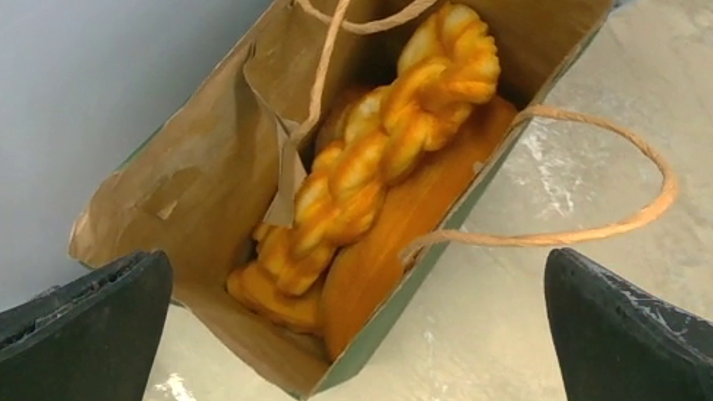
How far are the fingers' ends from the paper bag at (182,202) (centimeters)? 17.9
